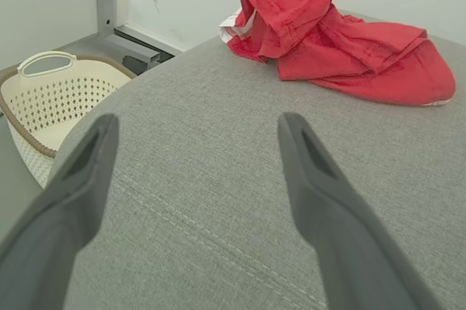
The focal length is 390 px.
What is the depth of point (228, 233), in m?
0.265
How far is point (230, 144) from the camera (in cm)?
31.0
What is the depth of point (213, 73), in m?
0.395
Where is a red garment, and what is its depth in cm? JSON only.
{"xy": [370, 59], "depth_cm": 33.9}
